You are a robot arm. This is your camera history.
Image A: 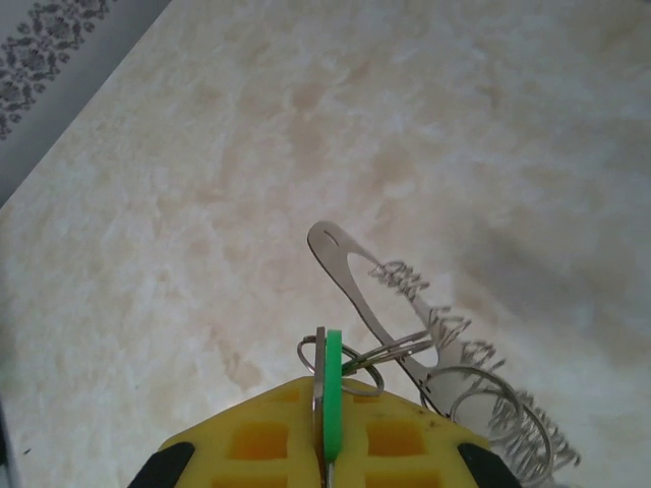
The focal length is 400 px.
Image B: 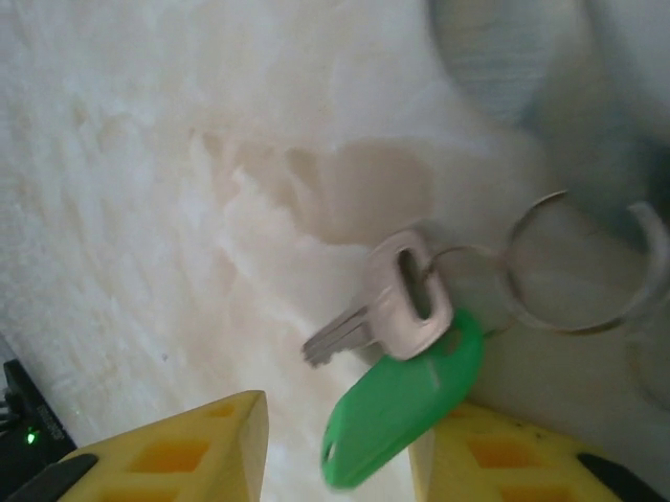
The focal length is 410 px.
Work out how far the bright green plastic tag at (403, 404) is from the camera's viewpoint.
2.8 in
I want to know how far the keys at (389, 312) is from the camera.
3.2 in
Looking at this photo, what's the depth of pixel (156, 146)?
5.5 in
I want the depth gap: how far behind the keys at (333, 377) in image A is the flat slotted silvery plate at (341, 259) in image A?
10.7 in
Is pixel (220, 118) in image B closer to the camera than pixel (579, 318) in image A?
Yes
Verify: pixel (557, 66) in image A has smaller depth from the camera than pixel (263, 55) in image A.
Yes
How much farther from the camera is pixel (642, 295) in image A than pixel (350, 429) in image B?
6.5 in
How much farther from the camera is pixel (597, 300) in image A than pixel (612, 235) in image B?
7.4 in
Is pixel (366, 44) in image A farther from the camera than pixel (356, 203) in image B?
Yes
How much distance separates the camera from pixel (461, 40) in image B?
2.8 in
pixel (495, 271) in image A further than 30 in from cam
No
